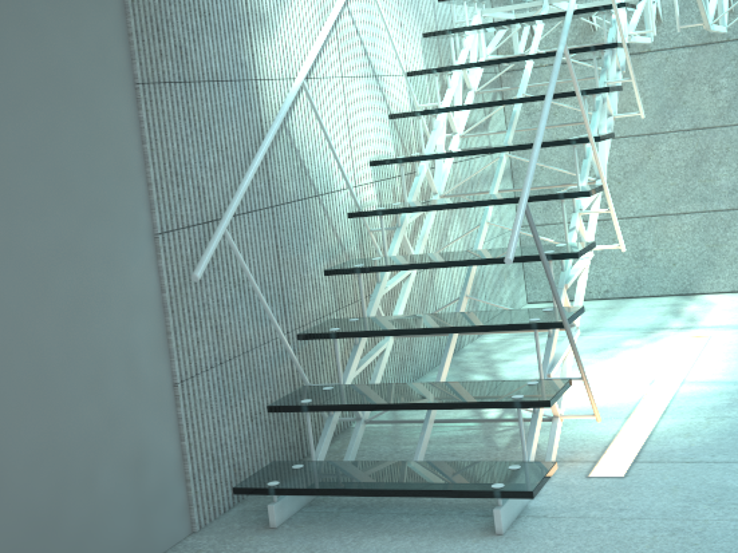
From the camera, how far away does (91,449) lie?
9.48 ft

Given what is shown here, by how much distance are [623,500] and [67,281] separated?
4.91 feet

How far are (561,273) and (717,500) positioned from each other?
92 centimetres

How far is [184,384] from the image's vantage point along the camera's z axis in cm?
324

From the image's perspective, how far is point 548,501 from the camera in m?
3.16

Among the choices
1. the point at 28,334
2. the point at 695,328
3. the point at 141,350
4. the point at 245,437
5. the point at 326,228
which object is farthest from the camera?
the point at 695,328

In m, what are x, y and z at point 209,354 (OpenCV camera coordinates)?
(-0.45, 0.22, 3.37)

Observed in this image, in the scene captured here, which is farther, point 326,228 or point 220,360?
point 326,228

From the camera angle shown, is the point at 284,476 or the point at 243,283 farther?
the point at 243,283

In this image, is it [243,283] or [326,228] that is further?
[326,228]

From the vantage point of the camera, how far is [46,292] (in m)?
2.76

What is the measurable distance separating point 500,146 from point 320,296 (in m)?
0.79

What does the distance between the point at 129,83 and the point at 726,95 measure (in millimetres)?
3485

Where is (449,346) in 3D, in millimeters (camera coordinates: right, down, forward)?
(242, 207, 3621)

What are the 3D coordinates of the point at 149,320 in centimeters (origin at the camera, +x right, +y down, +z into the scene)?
(-57, 11, 313)

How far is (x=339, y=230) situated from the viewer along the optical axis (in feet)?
13.8

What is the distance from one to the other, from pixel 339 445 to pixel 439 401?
31.5 inches

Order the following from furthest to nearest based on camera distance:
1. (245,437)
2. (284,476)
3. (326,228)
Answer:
(326,228)
(245,437)
(284,476)

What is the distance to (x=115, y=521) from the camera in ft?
9.73

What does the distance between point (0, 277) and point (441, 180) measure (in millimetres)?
2236

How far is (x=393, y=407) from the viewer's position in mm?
3279

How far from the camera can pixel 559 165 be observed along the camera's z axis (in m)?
6.02

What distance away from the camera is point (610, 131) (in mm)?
4431
